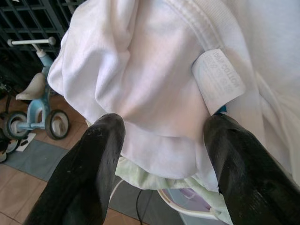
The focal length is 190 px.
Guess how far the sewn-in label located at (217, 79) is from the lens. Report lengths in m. Around 0.093 meters
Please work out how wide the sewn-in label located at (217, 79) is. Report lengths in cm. Around 2.0 centimeters
